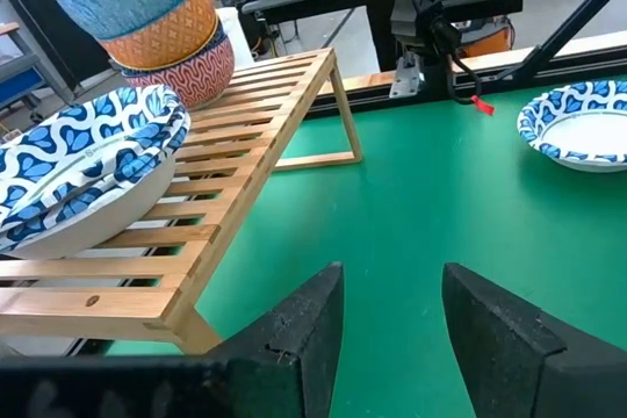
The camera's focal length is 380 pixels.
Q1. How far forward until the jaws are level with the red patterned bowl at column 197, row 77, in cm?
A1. approx. 31.5 centimetres

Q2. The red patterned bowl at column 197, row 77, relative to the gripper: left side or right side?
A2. left

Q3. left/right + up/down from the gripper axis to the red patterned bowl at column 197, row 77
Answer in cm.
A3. left: 18.0 centimetres / up: 5.4 centimetres

